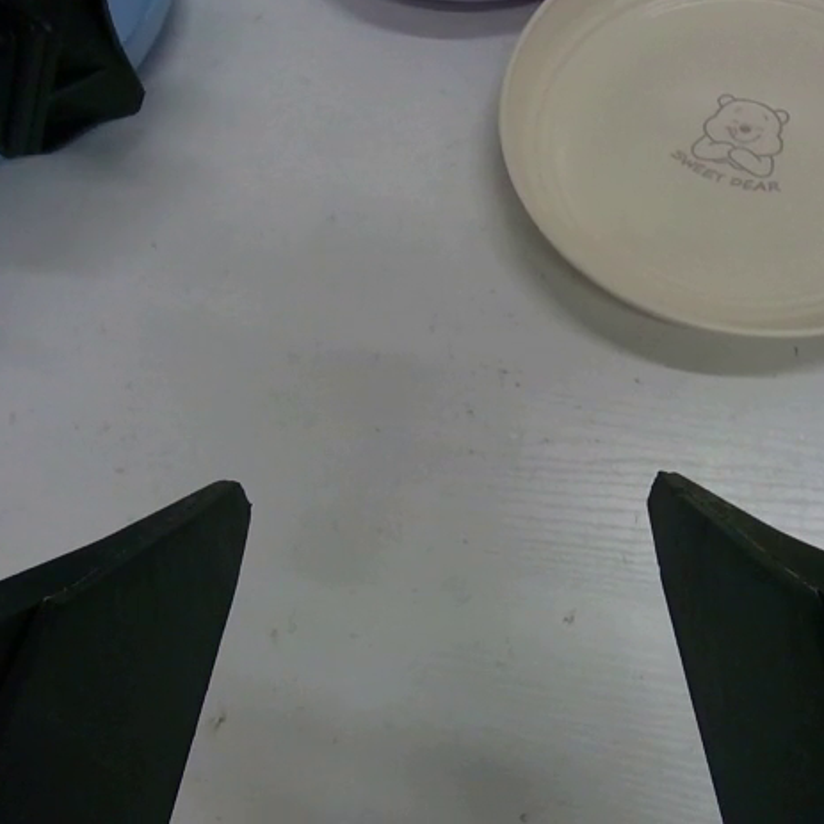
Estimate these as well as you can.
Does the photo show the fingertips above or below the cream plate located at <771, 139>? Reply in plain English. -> The fingertips appear below the cream plate located at <771, 139> in the photo.
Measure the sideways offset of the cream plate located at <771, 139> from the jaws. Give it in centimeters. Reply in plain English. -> 13.1 centimeters right.
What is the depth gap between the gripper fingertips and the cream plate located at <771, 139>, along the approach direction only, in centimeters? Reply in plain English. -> Roughly 18.9 centimeters ahead of the tips.
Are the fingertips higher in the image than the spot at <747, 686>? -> Yes.
